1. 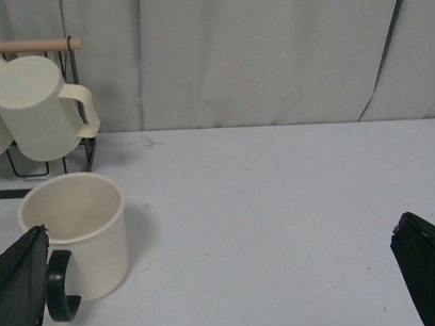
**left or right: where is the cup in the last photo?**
left

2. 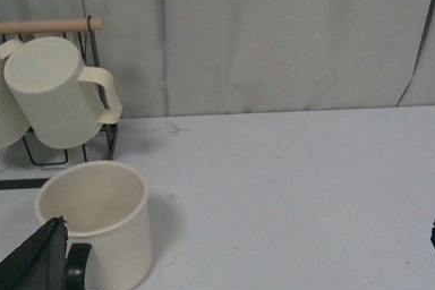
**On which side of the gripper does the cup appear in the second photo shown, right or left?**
left

